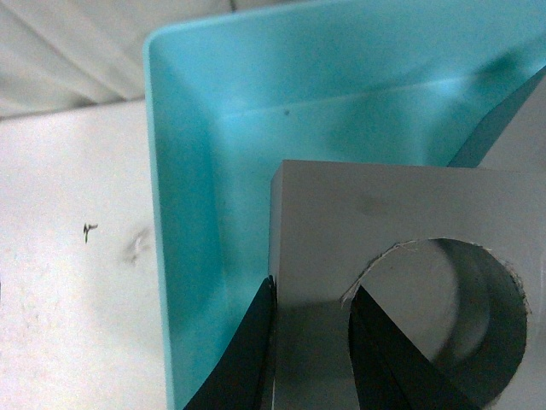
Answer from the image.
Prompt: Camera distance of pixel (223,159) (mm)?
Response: It's 271 millimeters away.

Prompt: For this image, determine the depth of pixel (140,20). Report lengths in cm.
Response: It's roughly 19.0 centimeters from the lens.

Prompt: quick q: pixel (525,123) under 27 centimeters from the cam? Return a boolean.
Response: true

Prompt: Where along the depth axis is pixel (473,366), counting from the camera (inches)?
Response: Estimated at 4.1 inches.

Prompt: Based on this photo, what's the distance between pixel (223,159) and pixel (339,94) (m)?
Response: That's roughly 0.106 meters.

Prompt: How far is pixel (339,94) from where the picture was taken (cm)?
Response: 27.4 centimeters, roughly.

